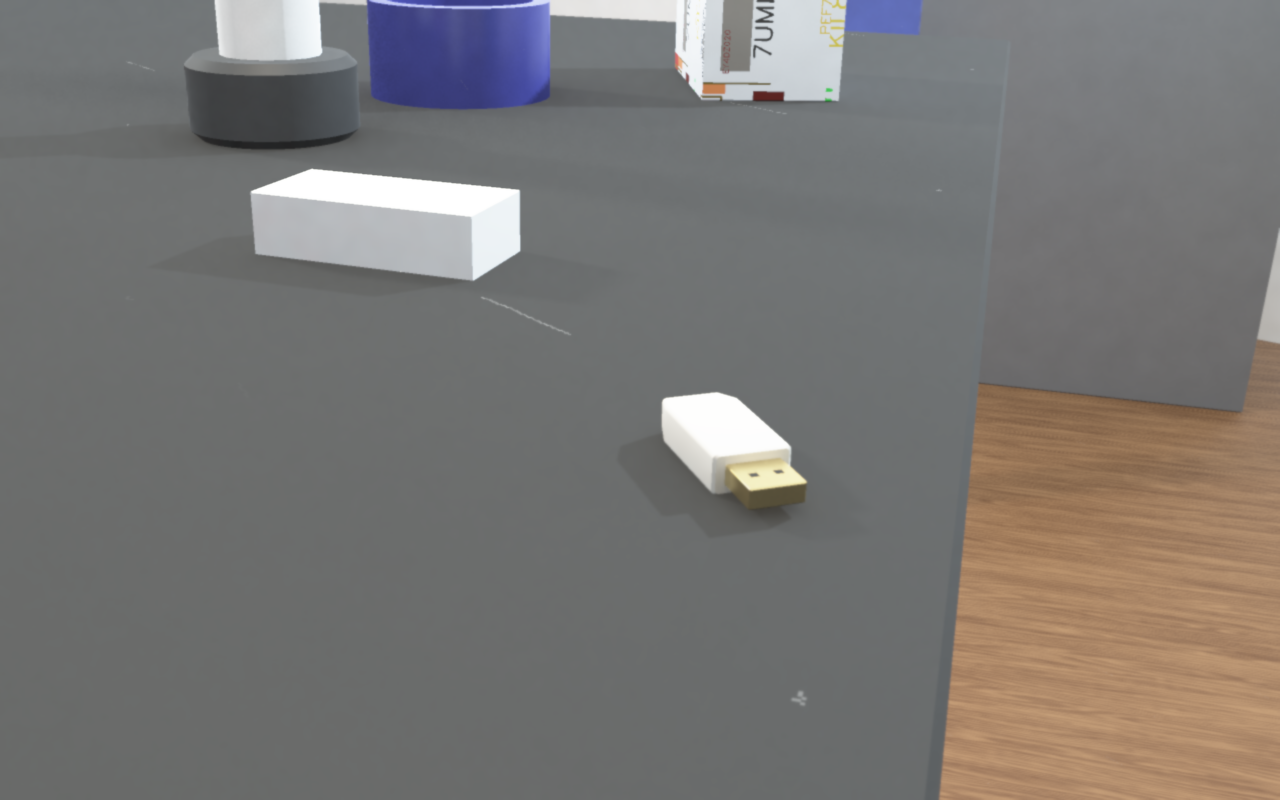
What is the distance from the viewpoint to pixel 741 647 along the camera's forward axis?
0.708 ft

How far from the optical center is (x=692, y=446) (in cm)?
27.4

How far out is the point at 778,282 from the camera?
405mm

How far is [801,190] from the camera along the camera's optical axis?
52.0 cm

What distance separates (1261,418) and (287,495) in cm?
286.9

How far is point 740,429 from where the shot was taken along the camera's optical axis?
0.907ft

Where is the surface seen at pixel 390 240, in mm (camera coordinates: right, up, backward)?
(-74, 47, -403)

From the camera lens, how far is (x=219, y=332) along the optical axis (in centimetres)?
35.1

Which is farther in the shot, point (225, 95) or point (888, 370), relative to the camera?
point (225, 95)

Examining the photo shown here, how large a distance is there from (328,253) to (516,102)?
0.29m

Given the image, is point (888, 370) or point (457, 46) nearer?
point (888, 370)

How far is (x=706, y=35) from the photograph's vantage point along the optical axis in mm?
698

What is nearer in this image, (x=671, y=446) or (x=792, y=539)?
(x=792, y=539)

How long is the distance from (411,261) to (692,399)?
14.2 centimetres

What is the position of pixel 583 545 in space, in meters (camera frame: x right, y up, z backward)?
(-0.010, -0.026, -0.247)

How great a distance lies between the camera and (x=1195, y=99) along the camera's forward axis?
2.63 metres

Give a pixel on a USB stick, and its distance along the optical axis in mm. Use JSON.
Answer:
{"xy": [731, 450], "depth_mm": 266}

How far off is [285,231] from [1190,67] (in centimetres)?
255.8
